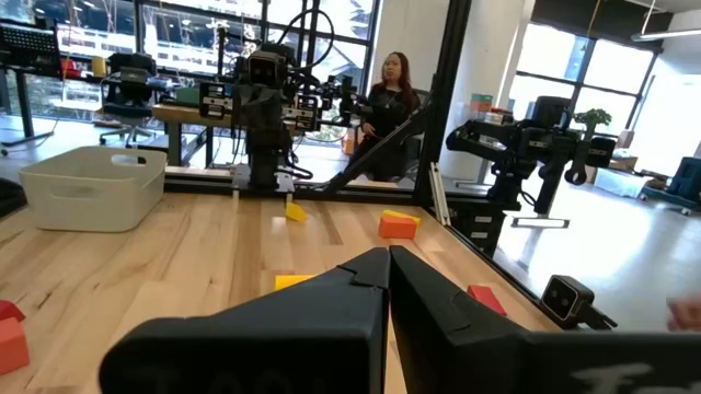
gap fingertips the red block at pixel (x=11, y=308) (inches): 15.1
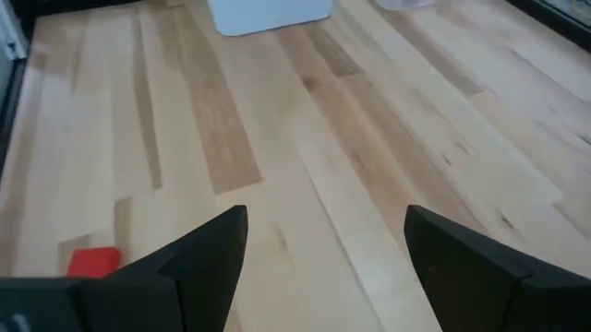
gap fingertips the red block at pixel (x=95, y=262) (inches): 8.3
